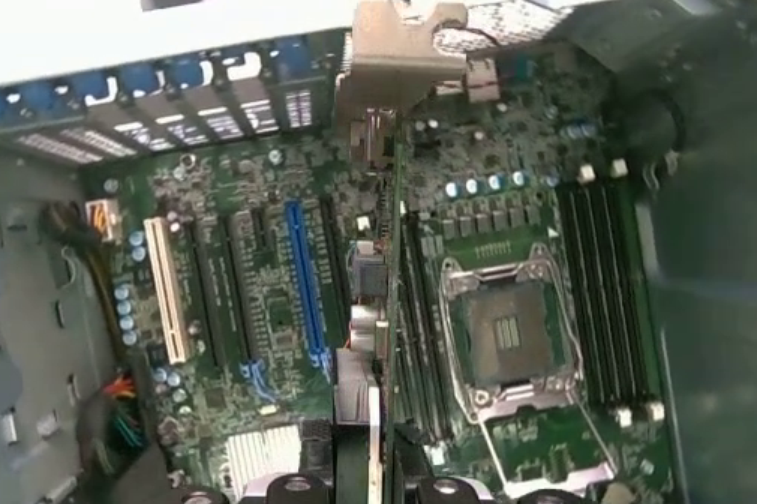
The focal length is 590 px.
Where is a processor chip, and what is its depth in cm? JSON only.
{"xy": [508, 338], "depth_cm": 36.0}
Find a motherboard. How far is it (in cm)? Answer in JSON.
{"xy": [525, 380], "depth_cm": 36.0}
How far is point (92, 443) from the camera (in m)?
0.290
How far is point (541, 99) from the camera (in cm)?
35.9
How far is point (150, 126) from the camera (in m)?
0.287
